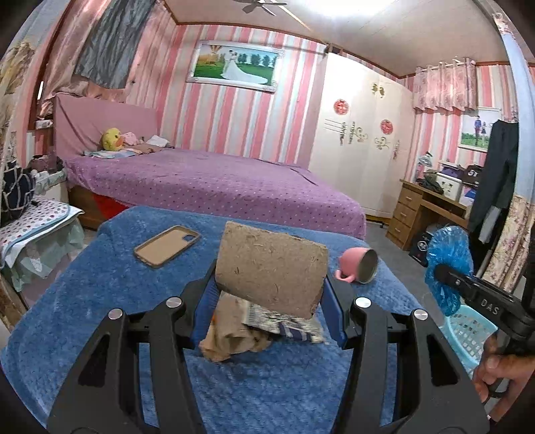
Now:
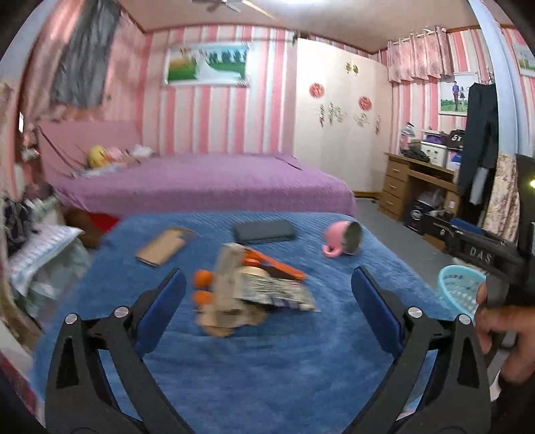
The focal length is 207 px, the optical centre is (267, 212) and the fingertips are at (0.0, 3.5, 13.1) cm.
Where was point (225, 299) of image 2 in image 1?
[231, 322]
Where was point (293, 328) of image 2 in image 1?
[298, 359]
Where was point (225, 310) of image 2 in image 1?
[228, 335]
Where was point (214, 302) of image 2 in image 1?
[217, 324]
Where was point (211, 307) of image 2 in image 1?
[212, 327]
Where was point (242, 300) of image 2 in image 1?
[249, 326]
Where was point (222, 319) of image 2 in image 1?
[223, 343]
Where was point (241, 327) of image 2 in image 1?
[242, 353]
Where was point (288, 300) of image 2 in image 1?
[298, 331]
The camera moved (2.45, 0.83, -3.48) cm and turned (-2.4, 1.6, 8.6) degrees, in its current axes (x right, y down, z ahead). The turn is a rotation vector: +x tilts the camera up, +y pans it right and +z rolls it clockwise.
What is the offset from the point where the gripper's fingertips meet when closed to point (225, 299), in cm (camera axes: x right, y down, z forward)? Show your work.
Match in image 1: (231, 322)
Lens distortion: too large to triangulate
Depth by eye ≈ 23.4 cm
Right of the camera ≈ -5.1 cm
Down from the camera ≈ 10.6 cm
Offset = (right, down, depth) − fingertips = (-5.1, 10.6, 23.4) − (0.0, 3.5, 13.1) = (-5.1, 7.1, 10.3) cm
Between the fingers? no
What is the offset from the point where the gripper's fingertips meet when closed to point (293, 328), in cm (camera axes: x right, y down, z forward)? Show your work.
Match in image 1: (298, 359)
Lens distortion: too large to triangulate
Depth by eye ≈ 25.9 cm
Right of the camera ≈ 3.6 cm
Down from the camera ≈ 16.4 cm
Offset = (right, down, depth) − fingertips = (3.6, 16.4, 25.9) − (0.0, 3.5, 13.1) = (3.6, 12.9, 12.8) cm
Between the fingers? no
